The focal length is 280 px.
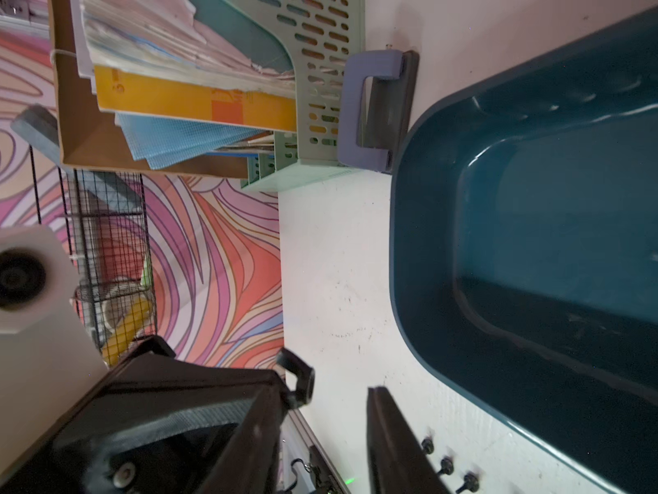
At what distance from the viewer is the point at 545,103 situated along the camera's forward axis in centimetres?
15.1

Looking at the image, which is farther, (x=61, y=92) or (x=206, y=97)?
(x=61, y=92)

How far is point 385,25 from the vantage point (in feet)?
0.98

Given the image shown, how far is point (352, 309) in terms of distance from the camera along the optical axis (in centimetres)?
40.0

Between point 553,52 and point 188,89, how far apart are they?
28.9 cm

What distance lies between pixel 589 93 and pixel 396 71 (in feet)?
0.55

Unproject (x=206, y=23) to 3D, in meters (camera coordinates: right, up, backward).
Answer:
(-0.114, 0.194, -0.256)

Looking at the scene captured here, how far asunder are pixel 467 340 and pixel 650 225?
12.2 cm

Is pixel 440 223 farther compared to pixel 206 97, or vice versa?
pixel 206 97

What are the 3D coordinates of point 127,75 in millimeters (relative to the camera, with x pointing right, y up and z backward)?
(-184, 146, -251)

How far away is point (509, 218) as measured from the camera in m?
0.20

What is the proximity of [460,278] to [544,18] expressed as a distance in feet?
0.57

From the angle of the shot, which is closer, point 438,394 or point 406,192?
point 406,192

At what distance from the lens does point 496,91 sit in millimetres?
144

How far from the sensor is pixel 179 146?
0.36 metres

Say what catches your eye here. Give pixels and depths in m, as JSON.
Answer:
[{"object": "grey hole punch", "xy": [374, 111], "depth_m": 0.302}, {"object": "small black wing nut", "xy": [446, 466], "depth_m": 0.262}]

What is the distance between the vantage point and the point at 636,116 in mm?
141

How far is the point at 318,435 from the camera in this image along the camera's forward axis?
21.51 inches
